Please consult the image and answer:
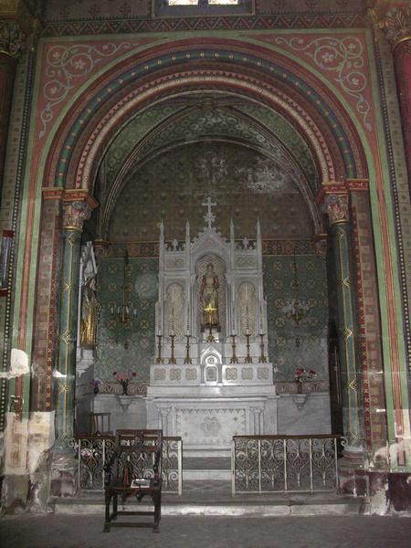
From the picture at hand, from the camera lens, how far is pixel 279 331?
14133 millimetres

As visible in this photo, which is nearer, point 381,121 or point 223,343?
point 381,121

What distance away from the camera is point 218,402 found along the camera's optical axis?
1171 cm

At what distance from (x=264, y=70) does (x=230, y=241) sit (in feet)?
14.6

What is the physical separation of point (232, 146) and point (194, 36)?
5.06 meters

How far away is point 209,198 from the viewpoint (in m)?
13.6

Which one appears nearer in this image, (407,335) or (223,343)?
(407,335)

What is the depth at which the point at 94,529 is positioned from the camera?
7.57 metres

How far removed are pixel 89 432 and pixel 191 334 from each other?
3474 millimetres

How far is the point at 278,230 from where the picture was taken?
1476 cm

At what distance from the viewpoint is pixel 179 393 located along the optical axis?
39.5 ft

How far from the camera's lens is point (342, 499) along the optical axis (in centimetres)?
852

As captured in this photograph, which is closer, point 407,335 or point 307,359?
point 407,335

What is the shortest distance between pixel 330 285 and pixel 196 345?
3.71 metres

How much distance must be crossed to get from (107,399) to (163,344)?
243cm

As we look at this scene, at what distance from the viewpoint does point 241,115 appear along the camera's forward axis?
13.5 m

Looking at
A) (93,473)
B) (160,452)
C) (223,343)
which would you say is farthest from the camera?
(223,343)

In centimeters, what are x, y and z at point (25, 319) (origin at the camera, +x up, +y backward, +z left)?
(-81, -921, 322)

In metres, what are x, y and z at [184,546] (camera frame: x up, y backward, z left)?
(-3.62, -6.84, 0.27)

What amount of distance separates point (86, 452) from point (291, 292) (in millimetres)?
7322

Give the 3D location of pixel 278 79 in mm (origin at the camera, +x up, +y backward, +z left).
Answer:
(3924, -10375, -1461)

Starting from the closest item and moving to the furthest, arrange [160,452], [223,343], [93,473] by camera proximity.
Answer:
[160,452], [93,473], [223,343]

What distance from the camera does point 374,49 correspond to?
405 inches
